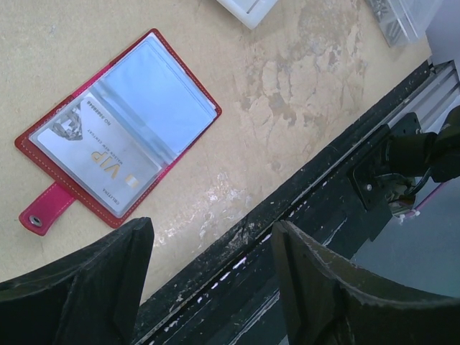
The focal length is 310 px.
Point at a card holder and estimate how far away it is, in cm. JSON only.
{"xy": [112, 138], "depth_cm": 26.1}
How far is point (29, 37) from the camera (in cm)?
23.9
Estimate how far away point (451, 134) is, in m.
0.358
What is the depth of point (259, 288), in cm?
34.5
